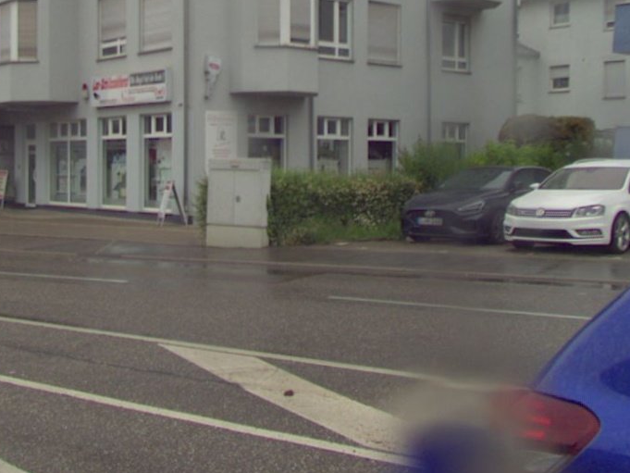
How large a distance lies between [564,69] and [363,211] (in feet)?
83.0

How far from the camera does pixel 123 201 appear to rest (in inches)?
974

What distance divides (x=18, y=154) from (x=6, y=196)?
53.9 inches

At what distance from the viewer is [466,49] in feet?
96.4

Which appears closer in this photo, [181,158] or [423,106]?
[181,158]

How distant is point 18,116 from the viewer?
91.2 ft

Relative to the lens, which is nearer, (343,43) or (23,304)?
(23,304)

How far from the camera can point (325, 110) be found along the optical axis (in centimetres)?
2482

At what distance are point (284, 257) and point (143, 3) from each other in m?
9.57

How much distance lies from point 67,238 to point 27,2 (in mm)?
8286

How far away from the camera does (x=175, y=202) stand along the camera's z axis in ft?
72.3

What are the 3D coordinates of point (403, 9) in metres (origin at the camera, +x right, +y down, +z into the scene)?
(2.53, -6.39, 26.96)

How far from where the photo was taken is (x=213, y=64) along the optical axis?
857 inches

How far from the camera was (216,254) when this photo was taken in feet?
53.8

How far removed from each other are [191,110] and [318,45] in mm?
4019

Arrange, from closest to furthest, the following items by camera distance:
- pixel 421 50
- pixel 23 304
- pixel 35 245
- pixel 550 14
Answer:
1. pixel 23 304
2. pixel 35 245
3. pixel 421 50
4. pixel 550 14

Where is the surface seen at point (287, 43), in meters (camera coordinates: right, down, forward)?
(-0.67, -4.52, 22.14)

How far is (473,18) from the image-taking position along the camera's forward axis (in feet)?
96.1

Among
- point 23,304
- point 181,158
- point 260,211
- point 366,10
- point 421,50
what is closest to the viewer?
point 23,304

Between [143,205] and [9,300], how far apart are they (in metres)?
13.0

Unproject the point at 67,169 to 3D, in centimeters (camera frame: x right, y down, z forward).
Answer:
(-718, -185, 2610)

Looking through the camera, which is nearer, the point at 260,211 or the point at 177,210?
the point at 260,211

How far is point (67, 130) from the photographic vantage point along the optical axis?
84.8 ft
